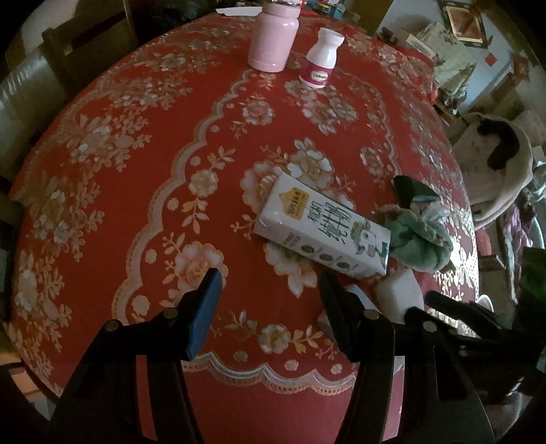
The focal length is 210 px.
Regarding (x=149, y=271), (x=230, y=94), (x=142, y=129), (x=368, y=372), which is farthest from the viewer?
(x=230, y=94)

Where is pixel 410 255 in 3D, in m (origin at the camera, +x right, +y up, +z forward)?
(0.148, -0.034, 0.183)

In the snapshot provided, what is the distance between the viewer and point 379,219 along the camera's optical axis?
0.619 feet

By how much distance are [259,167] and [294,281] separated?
11.8 cm

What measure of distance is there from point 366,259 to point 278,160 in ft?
0.45

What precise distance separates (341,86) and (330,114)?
0.399 ft

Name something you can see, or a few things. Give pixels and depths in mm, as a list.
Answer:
- green cloth wad [416,239]: 181 mm

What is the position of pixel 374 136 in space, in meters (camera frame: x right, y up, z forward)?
(0.167, 0.138, 0.285)

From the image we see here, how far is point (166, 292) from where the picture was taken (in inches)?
5.97

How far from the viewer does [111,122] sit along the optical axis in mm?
196

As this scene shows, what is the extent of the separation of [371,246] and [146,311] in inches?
7.76

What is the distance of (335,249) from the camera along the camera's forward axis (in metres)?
0.15

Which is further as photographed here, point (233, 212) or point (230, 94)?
point (230, 94)

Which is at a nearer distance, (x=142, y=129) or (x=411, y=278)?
(x=411, y=278)

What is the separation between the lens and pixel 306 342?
0.16 metres

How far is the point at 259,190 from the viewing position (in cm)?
20.3

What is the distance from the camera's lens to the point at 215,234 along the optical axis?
17.9 centimetres

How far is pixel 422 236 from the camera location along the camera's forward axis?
17.4 cm
